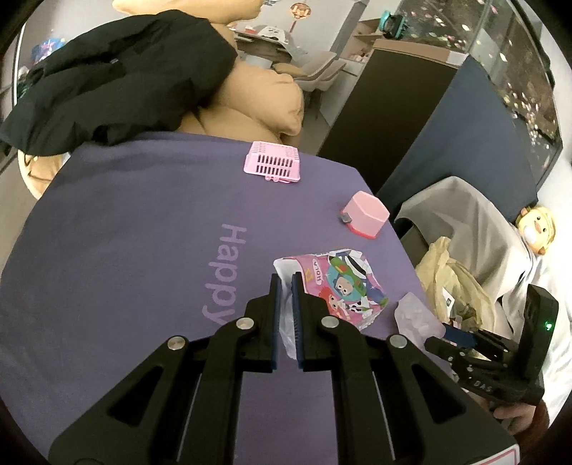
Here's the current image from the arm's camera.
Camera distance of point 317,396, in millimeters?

It's about 135 mm away.

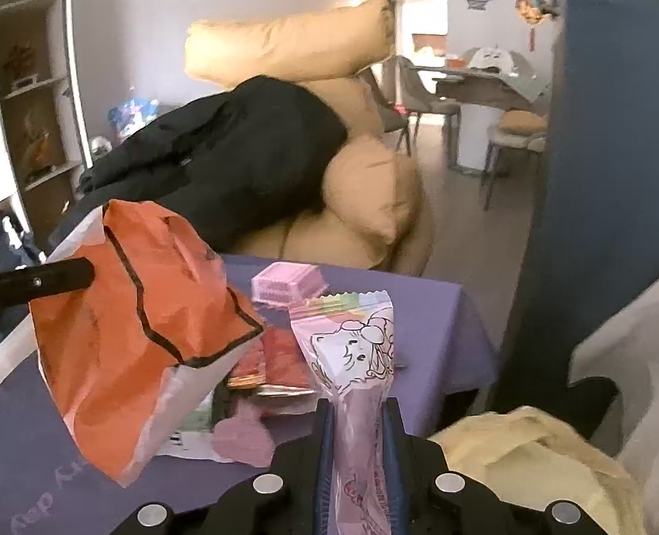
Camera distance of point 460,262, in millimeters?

It's about 1612 mm away.

